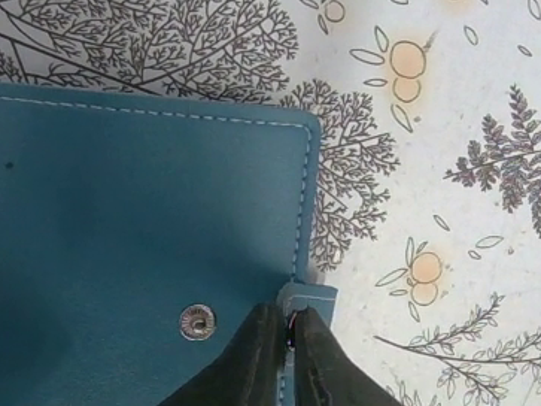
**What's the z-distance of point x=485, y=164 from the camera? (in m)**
0.188

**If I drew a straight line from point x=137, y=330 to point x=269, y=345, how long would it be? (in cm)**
4.3

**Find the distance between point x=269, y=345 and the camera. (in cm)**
11.9

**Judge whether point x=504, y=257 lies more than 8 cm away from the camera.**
yes

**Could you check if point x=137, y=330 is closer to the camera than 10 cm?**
no

